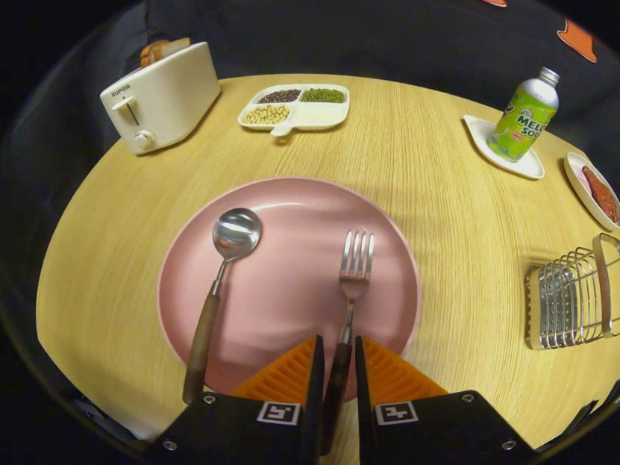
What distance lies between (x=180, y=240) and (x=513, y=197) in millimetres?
378

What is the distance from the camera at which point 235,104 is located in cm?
37.6

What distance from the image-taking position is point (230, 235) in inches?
8.18

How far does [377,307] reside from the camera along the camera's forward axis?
0.576 ft

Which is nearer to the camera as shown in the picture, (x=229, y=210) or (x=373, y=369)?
(x=373, y=369)

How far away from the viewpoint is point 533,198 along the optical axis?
0.227m

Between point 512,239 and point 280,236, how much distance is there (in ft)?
0.817

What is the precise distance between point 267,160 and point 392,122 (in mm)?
196

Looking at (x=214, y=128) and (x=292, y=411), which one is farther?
(x=214, y=128)

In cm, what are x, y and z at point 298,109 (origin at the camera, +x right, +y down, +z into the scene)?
(-2.4, -21.0, 32.2)

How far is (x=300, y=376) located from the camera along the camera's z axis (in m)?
0.097

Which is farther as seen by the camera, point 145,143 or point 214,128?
point 214,128

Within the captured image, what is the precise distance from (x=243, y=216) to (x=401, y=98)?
0.377 meters

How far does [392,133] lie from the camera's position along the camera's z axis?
11.90 inches

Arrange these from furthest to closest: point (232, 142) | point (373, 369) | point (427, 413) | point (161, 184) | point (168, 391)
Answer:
point (232, 142) > point (161, 184) > point (168, 391) > point (373, 369) > point (427, 413)

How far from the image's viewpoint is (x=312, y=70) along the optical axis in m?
0.522

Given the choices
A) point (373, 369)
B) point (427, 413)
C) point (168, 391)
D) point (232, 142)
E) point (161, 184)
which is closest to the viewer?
point (427, 413)

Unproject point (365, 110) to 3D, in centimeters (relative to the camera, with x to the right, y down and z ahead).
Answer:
(8.2, -22.6, 33.9)

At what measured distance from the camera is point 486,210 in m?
0.225

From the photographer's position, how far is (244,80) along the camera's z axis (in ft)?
1.486

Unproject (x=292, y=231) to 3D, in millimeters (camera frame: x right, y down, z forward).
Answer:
(-16, -2, 219)

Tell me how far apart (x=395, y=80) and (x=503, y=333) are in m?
0.631

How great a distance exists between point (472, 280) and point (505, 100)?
0.583 meters
